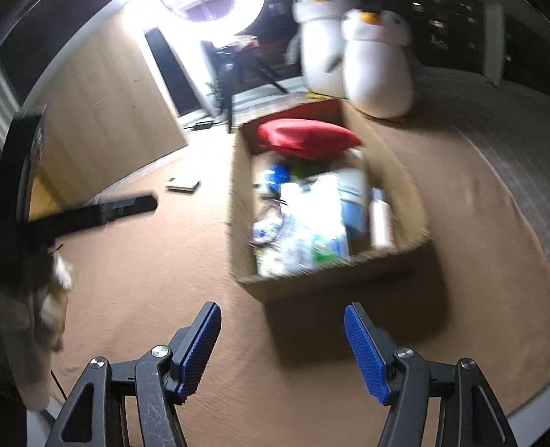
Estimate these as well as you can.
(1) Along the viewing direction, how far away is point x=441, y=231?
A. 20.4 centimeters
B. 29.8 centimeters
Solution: A. 20.4 centimeters
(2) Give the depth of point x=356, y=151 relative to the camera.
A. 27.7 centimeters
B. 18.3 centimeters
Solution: A. 27.7 centimeters
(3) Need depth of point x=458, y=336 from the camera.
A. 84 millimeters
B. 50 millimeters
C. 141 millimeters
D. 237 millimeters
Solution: C. 141 millimeters
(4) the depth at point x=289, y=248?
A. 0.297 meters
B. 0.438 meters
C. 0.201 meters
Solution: C. 0.201 meters
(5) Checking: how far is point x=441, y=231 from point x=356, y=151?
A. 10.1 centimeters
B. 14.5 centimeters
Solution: B. 14.5 centimeters
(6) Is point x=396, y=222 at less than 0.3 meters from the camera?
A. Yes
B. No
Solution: A. Yes
